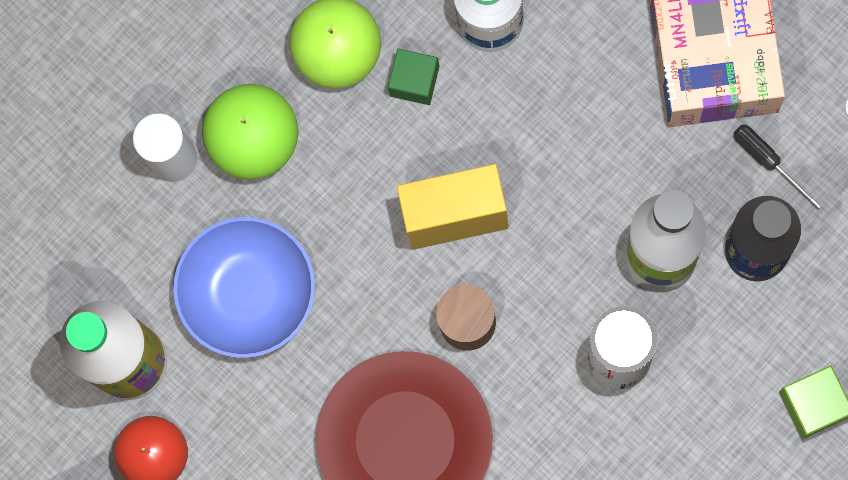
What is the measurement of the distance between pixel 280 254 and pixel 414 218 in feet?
0.472

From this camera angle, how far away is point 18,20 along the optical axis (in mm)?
2194

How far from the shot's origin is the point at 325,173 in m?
2.158

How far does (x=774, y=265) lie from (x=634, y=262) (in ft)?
0.374

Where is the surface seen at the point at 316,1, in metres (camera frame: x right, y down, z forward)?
(-0.092, -0.203, 2.130)

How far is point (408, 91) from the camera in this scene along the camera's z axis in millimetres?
2129

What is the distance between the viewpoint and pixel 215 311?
213.8cm

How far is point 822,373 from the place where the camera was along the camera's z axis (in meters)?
2.063

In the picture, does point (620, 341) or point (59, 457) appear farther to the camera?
point (59, 457)

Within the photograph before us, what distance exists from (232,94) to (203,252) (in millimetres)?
139

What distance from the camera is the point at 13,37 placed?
2192 millimetres

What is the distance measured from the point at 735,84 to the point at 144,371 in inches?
21.45

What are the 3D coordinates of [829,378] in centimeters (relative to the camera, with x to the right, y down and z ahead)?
(33.4, 11.4, 206.2)

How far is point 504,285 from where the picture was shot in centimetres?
213.4

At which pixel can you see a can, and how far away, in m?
[621, 347], 1.985 m

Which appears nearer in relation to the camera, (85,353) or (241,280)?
(85,353)

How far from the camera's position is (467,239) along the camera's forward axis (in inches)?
84.32

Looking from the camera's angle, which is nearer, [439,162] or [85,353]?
[85,353]
